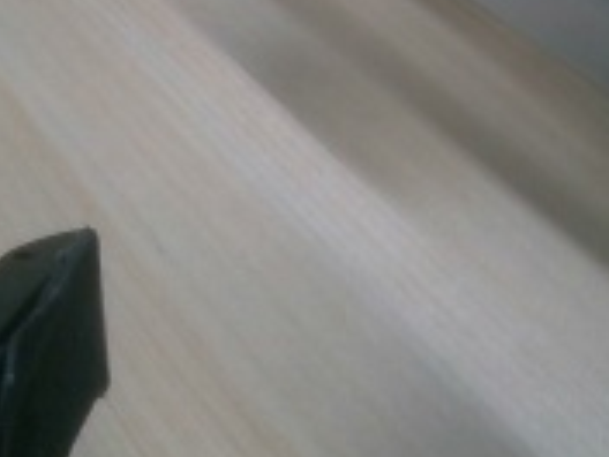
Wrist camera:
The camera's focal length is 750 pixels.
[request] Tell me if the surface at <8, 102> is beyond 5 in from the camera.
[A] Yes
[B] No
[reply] [A] Yes
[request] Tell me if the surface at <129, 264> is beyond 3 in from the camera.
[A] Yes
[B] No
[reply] [A] Yes
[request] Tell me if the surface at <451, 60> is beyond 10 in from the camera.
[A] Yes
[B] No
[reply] [B] No
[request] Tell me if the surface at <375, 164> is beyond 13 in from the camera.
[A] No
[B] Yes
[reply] [A] No
